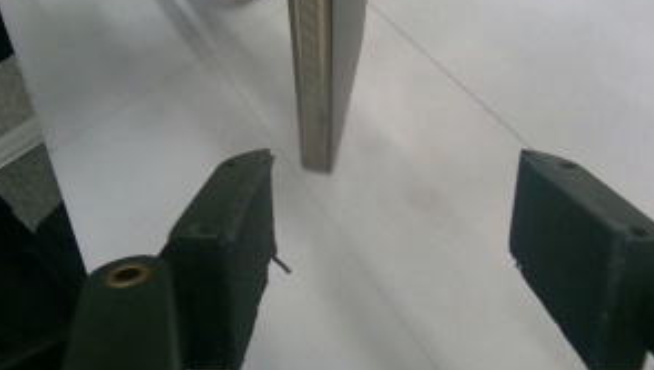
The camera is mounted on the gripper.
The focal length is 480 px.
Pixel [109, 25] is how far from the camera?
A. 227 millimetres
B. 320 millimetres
B. 320 millimetres
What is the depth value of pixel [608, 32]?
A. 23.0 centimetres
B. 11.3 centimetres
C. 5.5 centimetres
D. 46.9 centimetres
A. 23.0 centimetres
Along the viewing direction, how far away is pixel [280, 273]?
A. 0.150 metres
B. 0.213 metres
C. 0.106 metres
B. 0.213 metres
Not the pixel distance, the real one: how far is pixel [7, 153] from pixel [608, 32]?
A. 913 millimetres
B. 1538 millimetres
B. 1538 millimetres
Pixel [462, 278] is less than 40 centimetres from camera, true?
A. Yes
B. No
A. Yes
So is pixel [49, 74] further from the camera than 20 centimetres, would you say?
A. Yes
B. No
A. Yes
